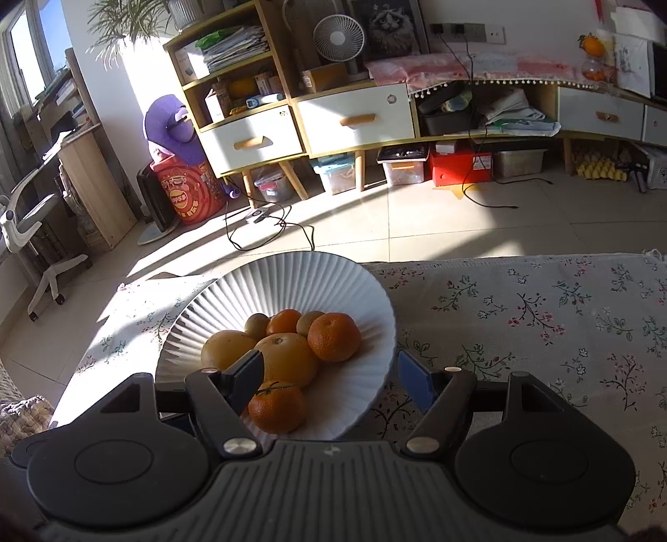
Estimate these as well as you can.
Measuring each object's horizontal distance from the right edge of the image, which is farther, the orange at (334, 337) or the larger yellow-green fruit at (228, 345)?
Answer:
the larger yellow-green fruit
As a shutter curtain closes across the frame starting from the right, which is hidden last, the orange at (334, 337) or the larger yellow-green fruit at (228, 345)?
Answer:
the larger yellow-green fruit
